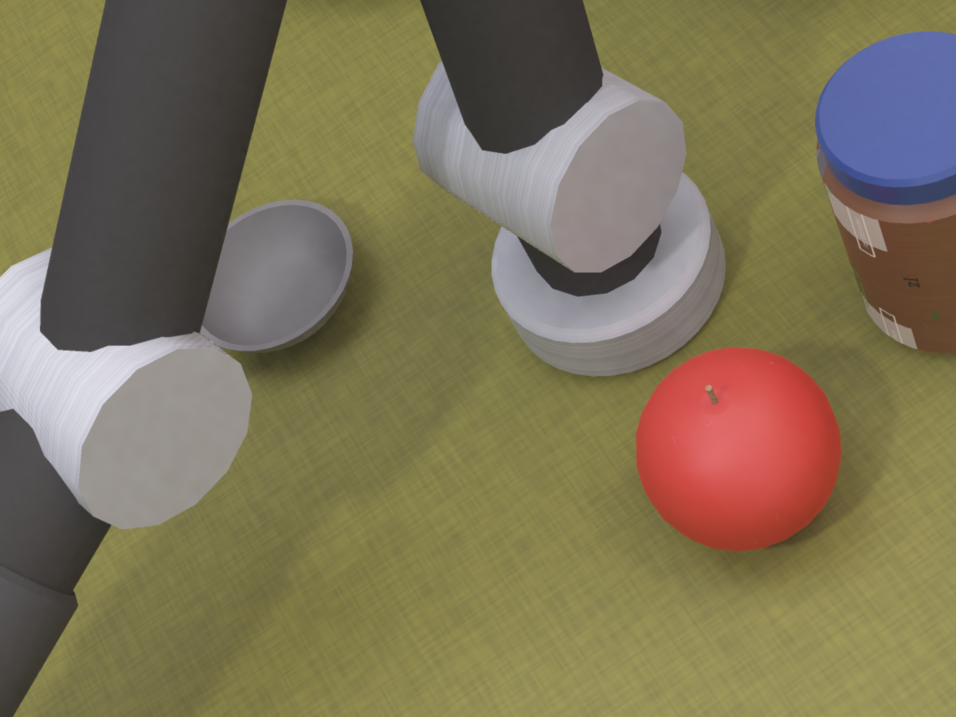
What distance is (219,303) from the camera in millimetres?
934

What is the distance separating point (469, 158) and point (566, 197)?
4.7cm

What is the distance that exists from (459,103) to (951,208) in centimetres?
18.6

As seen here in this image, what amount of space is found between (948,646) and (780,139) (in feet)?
0.831

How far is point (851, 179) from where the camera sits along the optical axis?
727 mm

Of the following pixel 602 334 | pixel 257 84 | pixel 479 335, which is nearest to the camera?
pixel 257 84

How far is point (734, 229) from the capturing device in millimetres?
872

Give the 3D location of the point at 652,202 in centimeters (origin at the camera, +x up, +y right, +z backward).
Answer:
(6.1, 6.9, -79.4)

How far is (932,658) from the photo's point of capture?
0.741 meters

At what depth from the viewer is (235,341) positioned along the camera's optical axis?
0.916 meters

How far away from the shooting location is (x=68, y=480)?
0.695 metres

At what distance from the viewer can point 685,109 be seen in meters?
0.917

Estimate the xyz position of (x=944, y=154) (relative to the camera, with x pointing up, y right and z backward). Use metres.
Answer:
(0.072, 0.164, -0.714)

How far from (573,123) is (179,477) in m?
0.194

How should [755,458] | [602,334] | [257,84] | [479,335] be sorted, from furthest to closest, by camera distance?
1. [479,335]
2. [602,334]
3. [755,458]
4. [257,84]

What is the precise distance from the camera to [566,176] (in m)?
0.748

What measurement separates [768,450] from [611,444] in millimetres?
113

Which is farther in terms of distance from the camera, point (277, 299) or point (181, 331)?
point (277, 299)

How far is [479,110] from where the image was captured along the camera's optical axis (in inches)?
29.59

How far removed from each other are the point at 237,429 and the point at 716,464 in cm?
17.4

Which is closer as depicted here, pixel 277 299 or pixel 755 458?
pixel 755 458

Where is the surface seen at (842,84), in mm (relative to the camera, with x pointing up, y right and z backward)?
(101, 134, -745)
